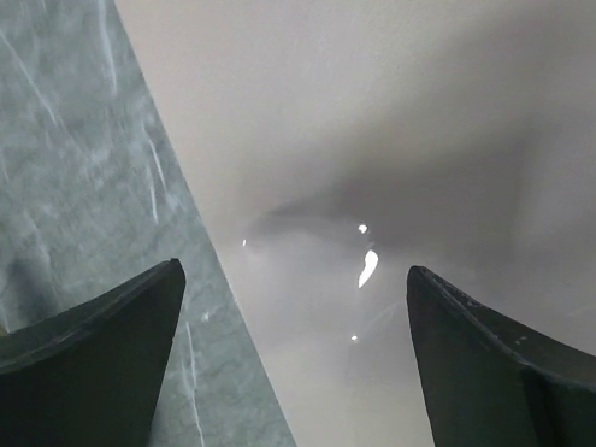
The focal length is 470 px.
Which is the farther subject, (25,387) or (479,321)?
(479,321)

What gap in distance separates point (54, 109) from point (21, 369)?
160mm

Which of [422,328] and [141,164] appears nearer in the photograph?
[422,328]

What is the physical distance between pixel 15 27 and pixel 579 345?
0.838 feet

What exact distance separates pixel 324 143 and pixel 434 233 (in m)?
0.052

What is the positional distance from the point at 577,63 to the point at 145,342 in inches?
5.98

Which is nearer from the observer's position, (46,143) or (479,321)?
(479,321)

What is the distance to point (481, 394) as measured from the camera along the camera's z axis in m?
0.085

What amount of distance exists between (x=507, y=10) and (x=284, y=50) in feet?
0.244

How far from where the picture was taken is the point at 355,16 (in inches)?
6.20

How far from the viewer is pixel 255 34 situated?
0.551ft

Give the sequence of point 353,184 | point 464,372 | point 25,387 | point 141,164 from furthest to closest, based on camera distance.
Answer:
point 141,164 > point 353,184 > point 464,372 > point 25,387

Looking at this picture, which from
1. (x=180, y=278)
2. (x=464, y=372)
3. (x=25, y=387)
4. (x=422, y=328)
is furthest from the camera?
(x=180, y=278)

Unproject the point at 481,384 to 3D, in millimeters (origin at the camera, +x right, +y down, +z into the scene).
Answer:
(33, 29, 85)

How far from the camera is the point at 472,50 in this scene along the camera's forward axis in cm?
15.1

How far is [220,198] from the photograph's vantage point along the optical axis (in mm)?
193

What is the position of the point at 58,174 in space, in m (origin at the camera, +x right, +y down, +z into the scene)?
(-0.106, -0.022, 0.210)

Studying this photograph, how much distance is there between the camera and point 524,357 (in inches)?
3.02

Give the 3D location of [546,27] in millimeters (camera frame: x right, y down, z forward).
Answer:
(78, -62, 144)

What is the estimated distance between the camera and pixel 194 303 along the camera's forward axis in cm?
21.3

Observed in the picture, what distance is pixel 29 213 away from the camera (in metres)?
0.222

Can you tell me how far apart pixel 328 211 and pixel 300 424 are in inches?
4.15

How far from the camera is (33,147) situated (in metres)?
0.210
